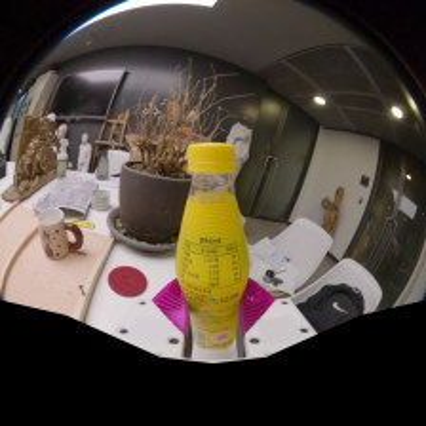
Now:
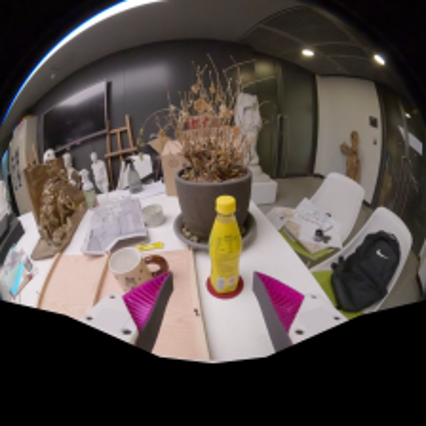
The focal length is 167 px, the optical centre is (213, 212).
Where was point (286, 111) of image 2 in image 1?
[277, 154]
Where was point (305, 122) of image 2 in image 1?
[293, 170]
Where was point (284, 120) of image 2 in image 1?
[272, 162]
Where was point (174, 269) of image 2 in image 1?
[88, 247]
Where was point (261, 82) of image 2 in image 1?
[262, 120]
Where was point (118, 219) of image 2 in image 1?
[72, 194]
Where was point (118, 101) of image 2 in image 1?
[126, 94]
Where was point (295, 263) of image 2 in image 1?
hidden
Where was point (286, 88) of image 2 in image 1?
[285, 131]
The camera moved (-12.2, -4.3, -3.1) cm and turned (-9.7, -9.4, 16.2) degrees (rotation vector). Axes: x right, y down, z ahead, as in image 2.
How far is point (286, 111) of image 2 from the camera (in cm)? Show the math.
Match in image 1: (277, 154)
Lens distortion: too large to triangulate
Estimated depth: about 261.1 cm
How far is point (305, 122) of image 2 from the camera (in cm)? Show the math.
Match in image 1: (293, 170)
Lens distortion: too large to triangulate
Estimated depth: about 281.1 cm
